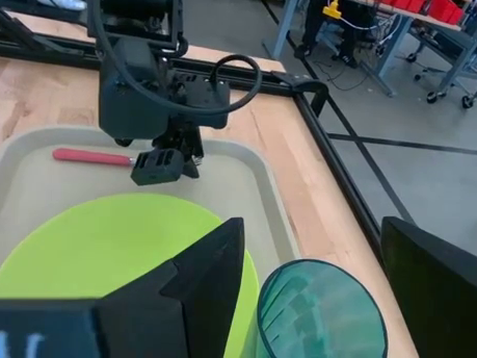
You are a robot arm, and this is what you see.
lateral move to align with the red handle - left: 29.6cm
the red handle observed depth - 44.0cm
